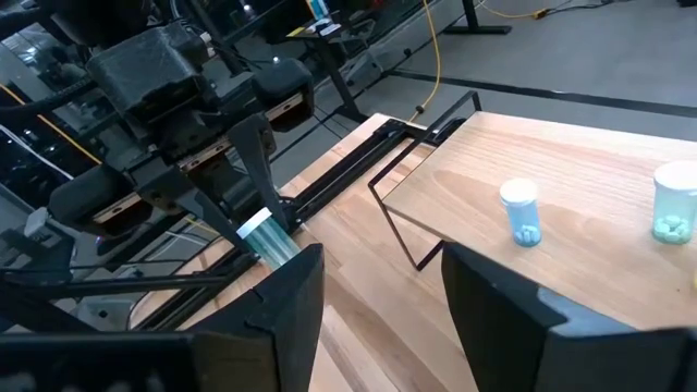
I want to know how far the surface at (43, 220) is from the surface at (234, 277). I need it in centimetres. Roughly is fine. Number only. 211
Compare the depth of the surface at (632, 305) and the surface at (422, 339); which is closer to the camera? surface at (632, 305)
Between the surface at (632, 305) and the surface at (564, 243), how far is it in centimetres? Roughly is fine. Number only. 7
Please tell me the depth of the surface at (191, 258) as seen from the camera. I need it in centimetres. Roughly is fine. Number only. 83
